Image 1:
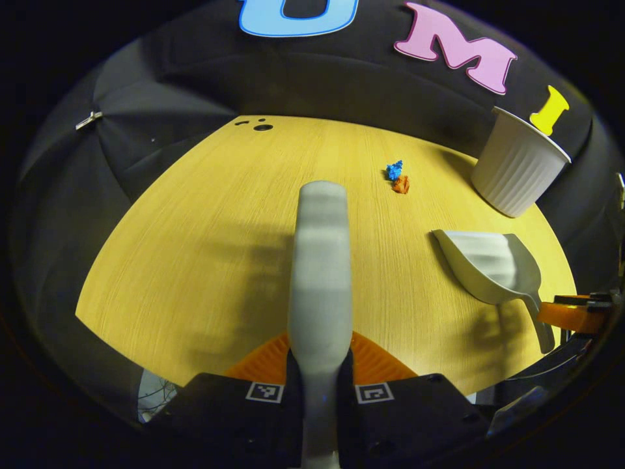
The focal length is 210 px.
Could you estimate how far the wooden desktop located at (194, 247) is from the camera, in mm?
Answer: about 242 mm
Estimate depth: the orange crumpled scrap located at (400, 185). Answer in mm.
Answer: about 337 mm
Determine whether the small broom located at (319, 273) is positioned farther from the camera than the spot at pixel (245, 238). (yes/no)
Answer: no
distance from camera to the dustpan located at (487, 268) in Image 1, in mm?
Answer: about 239 mm
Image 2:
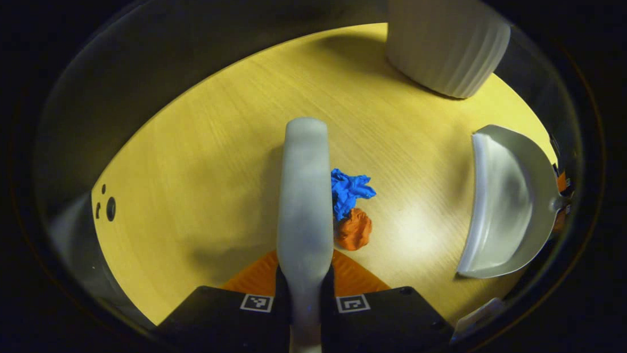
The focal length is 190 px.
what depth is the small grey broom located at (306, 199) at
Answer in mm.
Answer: about 115 mm
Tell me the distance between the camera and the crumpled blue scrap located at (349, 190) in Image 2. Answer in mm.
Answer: about 145 mm
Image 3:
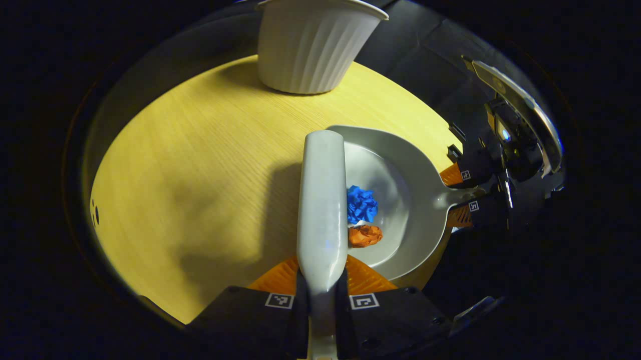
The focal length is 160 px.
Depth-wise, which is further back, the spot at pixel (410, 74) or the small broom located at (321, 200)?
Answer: the spot at pixel (410, 74)
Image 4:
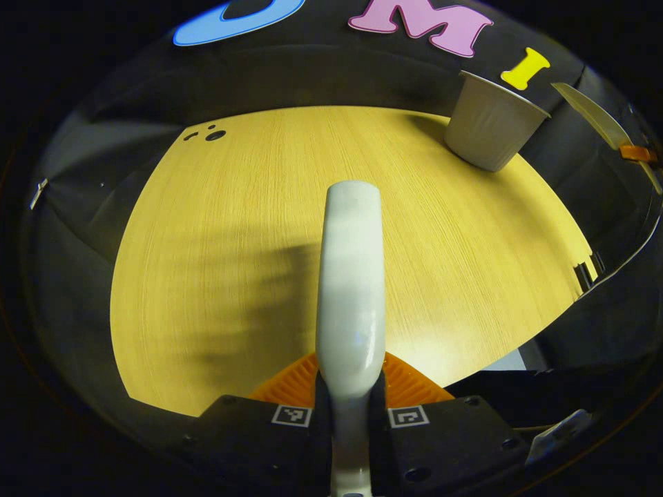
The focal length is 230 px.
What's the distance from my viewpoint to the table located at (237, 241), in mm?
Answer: about 272 mm
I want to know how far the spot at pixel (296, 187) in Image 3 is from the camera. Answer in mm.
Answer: about 194 mm
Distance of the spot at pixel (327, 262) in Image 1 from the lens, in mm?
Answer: about 118 mm
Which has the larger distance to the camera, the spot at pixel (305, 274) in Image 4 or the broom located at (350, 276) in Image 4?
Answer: the spot at pixel (305, 274) in Image 4
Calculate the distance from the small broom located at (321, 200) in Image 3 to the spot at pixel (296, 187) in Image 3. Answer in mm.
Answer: about 84 mm
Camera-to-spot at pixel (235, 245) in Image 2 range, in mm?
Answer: about 157 mm
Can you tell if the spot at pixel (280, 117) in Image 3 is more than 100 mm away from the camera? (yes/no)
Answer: yes
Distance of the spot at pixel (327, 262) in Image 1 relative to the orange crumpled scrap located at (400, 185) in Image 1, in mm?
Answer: about 289 mm
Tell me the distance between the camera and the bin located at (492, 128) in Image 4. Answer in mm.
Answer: about 281 mm
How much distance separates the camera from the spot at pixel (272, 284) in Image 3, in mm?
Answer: about 85 mm
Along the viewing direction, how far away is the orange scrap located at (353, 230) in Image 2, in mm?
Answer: about 140 mm
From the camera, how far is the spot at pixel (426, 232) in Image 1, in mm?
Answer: about 287 mm
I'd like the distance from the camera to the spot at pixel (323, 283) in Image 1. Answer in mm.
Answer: about 112 mm
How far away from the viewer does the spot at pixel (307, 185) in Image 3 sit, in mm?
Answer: about 122 mm
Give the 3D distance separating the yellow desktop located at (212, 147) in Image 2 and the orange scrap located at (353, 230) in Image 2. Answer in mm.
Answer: about 182 mm
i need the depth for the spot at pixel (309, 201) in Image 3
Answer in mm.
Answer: about 116 mm
